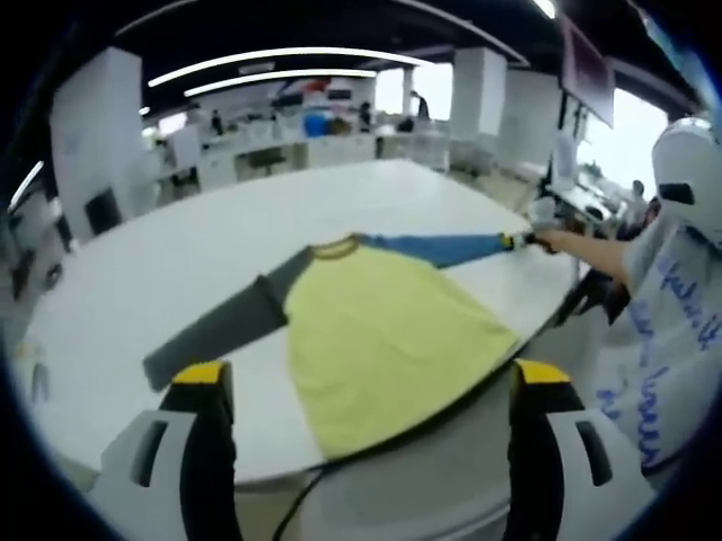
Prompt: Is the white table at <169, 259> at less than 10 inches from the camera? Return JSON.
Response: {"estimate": false}

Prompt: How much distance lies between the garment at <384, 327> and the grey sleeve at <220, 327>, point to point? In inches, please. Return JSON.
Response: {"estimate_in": 11.8}

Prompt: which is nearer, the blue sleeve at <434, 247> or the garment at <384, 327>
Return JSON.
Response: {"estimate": "garment"}

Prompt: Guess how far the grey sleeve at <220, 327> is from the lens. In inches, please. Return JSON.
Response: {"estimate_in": 14.5}

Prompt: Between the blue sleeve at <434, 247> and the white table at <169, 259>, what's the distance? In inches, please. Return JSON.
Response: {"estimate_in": 29.7}

